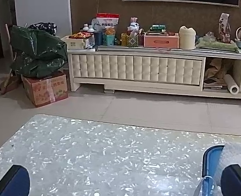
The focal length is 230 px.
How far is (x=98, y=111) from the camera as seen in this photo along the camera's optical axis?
1680mm

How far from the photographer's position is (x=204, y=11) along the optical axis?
69.01 inches

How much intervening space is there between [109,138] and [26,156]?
0.835 feet

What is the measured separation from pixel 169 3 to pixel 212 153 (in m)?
1.694

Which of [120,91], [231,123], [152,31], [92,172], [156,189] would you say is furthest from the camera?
[120,91]

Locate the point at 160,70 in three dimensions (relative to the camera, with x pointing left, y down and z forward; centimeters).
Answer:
(-31.6, -21.6, 176.2)

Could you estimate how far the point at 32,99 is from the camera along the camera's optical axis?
1792 millimetres

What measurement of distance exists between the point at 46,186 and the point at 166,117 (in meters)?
1.176

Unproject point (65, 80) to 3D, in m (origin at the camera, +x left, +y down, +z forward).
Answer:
(0.452, -0.145, 1.852)

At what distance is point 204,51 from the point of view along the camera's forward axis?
5.304 feet

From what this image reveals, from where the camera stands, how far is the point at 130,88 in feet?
6.157

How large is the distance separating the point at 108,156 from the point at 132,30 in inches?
50.73

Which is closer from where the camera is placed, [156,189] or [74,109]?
[156,189]

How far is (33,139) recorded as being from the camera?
67.8 centimetres

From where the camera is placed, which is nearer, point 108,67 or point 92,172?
point 92,172

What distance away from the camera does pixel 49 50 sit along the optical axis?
1744 mm

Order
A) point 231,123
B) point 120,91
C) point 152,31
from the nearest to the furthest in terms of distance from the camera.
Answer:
point 231,123 → point 152,31 → point 120,91

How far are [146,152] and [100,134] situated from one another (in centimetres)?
16.3

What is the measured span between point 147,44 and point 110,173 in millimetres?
1309

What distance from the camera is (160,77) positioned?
5.869 ft

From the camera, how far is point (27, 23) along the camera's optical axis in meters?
2.212

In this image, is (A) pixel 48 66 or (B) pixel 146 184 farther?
(A) pixel 48 66

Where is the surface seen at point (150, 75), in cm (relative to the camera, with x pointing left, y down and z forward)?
(-23.8, -17.5, 180.3)
